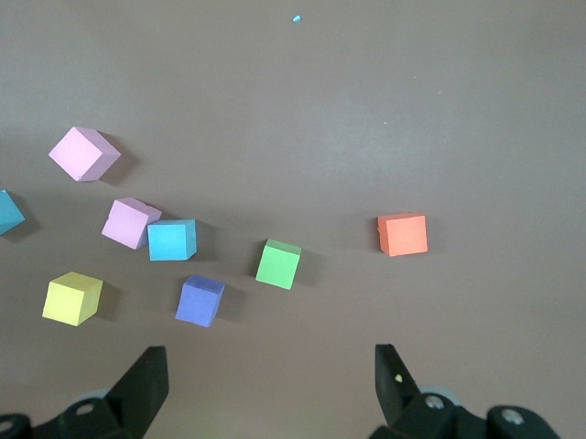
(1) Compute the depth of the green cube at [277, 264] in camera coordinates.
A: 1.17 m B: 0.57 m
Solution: B
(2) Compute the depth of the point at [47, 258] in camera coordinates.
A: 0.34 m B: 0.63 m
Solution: B
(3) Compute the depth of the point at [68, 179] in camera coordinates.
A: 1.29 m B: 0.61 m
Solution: B
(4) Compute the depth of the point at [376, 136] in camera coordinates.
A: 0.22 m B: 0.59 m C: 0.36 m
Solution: B
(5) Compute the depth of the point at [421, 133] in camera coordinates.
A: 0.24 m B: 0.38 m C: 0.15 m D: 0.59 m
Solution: D
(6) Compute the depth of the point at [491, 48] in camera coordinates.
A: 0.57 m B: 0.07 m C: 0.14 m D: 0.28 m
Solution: A
